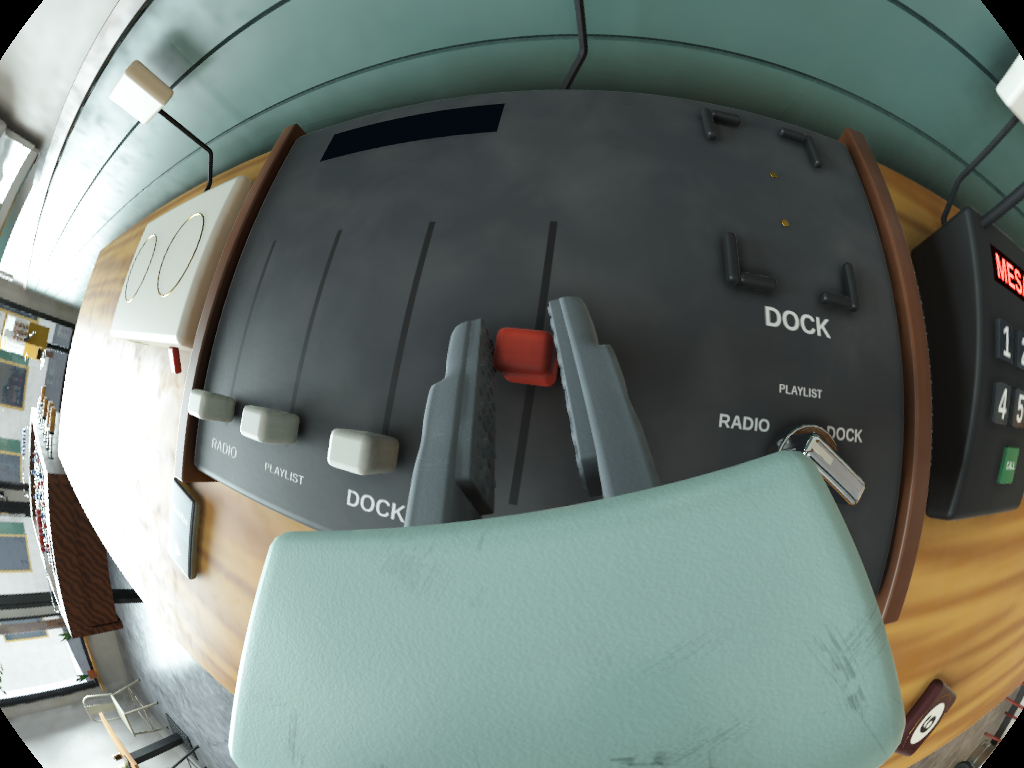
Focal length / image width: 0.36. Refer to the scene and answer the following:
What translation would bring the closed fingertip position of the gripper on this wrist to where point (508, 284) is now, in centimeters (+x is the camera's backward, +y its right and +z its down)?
(-0.8, -0.4, -0.9)

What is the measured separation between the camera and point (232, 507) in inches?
8.75

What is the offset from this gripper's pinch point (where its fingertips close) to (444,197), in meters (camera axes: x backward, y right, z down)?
(-0.023, -0.034, -0.057)

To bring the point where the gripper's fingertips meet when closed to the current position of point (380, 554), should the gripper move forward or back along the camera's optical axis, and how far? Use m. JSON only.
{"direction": "back", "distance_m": 0.088}

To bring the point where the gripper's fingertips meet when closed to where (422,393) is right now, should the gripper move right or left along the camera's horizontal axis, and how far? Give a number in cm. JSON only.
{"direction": "left", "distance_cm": 3.7}

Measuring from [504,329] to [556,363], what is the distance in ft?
0.073

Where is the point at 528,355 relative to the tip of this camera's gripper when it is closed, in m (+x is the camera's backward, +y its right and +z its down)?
(0.025, 0.002, 0.022)

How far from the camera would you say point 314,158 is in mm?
185

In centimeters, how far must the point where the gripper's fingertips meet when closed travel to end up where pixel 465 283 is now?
2.6

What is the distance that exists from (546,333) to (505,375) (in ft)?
0.063

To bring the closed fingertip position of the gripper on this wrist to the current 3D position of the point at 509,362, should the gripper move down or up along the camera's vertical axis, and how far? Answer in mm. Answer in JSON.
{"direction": "down", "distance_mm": 24}

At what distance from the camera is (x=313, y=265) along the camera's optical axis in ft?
0.538

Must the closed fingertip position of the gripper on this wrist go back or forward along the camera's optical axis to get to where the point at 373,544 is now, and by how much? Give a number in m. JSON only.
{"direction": "back", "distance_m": 0.087}

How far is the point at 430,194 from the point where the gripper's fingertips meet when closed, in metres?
0.078

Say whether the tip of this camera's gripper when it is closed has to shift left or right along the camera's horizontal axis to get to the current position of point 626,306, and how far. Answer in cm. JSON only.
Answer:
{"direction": "right", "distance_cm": 4.0}

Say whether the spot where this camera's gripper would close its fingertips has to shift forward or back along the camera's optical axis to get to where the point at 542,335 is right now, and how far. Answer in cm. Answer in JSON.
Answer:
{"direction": "back", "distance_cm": 2.5}

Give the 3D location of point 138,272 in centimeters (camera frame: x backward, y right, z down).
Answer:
(-26.7, -46.5, -13.9)

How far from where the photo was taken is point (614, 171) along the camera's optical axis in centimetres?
13.9

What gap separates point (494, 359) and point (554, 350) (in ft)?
0.061

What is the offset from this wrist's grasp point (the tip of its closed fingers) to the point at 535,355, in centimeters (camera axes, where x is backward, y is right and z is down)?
(2.5, 0.4, 2.2)
